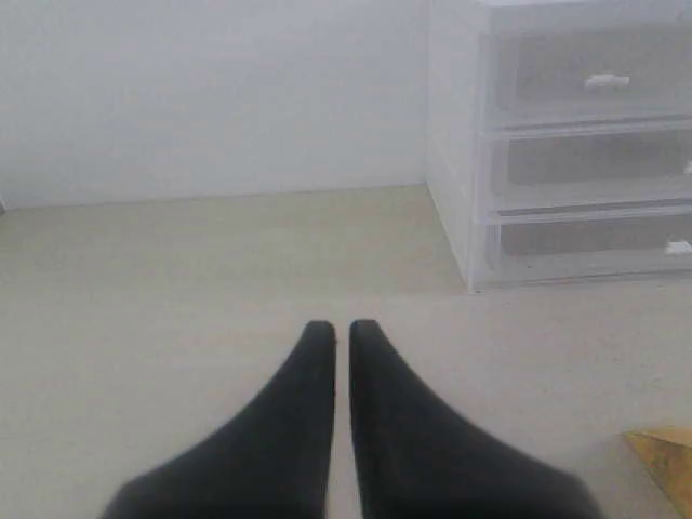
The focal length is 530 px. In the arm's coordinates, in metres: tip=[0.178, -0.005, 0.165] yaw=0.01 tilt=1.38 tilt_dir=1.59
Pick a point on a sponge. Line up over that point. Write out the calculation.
Sponge: at (665, 460)
Where the gripper would land: below the image
Error right in the image: about 0.175 m
Error up in the image: about 0.109 m
Image right, in the arm's axes = (cos(yaw), sin(yaw)) = (cos(0.01), sin(0.01)) = (1.000, 0.010)
Image up, in the arm's axes = (-sin(yaw), cos(yaw)) = (-0.010, 1.000)
Move = error right * image right + error up * image up = 0.175 * (1.000, 0.010) + 0.109 * (-0.010, 1.000) = (0.174, 0.111) m
Target = tip + move = (0.178, -0.005) + (0.174, 0.111) = (0.352, 0.106) m
Length of the move = sqrt(0.174^2 + 0.111^2) = 0.206 m
Lined up to begin with (within 0.02 m)? 0.206 >= 0.02, so no
